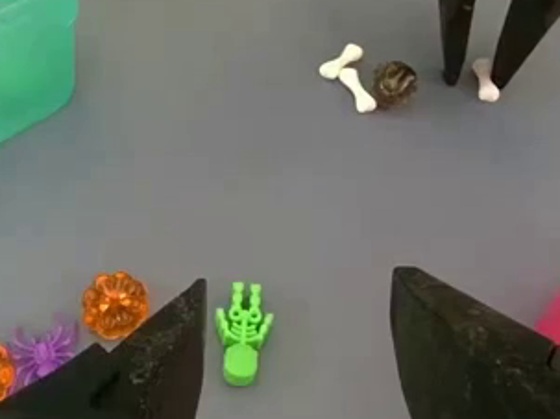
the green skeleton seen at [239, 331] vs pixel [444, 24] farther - Pixel [444, 24].
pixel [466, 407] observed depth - 7.9 cm.
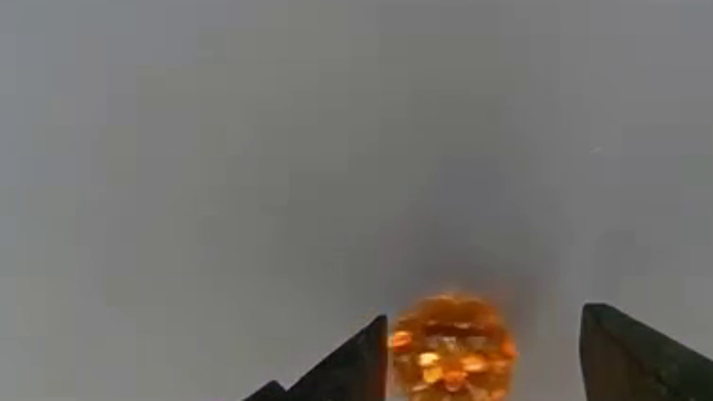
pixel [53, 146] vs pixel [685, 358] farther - Pixel [53, 146].
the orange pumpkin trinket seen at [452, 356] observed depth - 11.0 cm.
